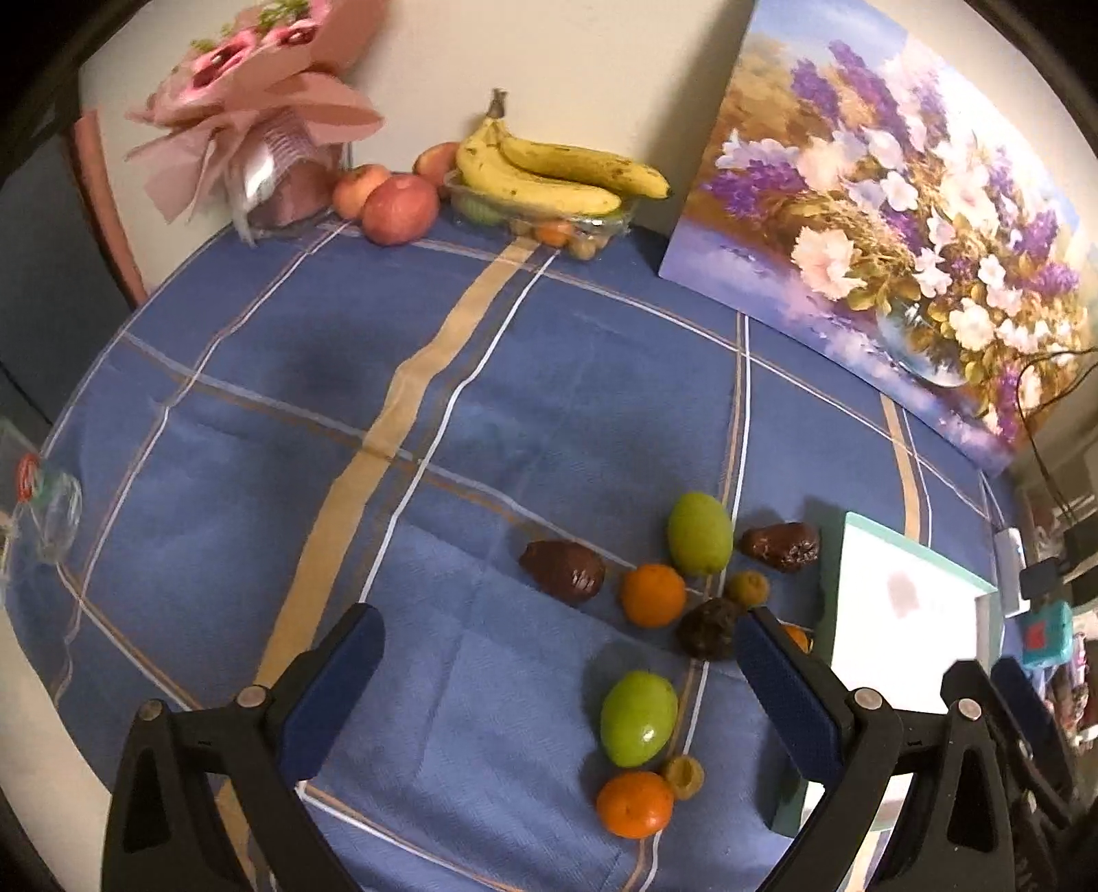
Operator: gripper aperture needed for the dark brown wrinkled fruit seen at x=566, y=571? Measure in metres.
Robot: The dark brown wrinkled fruit seen at x=566, y=571: about 0.029 m.
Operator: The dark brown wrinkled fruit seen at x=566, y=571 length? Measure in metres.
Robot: Estimated 0.043 m.
